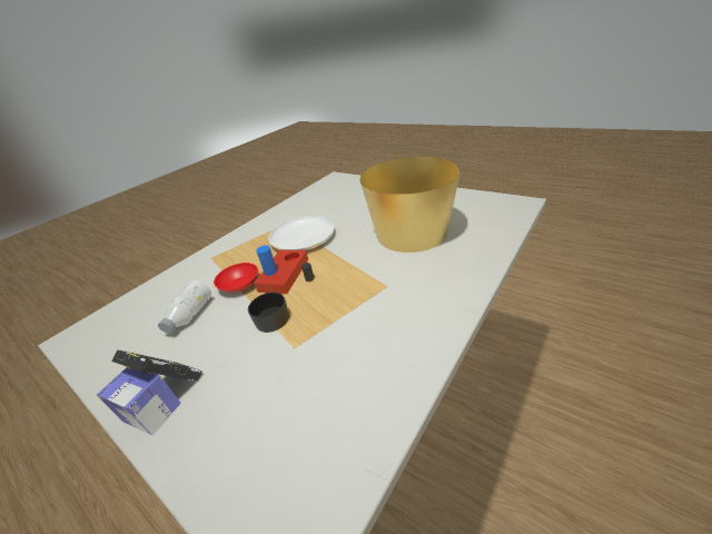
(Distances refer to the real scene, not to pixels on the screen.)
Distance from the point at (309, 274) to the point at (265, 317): 6.6 inches
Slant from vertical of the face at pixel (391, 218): 9 degrees
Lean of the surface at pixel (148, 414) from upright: 0 degrees
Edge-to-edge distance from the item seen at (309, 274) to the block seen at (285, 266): 0.9 inches
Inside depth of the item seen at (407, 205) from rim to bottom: 6.2 inches
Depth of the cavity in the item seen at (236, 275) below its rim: 1.0 inches
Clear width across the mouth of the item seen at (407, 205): 9.1 inches
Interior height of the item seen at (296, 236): 0.7 inches
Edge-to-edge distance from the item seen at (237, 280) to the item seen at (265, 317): 3.2 inches
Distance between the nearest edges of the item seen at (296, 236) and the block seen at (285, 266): 0.3 inches
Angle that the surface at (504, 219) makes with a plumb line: 90 degrees
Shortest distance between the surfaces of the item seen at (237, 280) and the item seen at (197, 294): 0.5 inches
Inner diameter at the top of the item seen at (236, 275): 3.8 inches
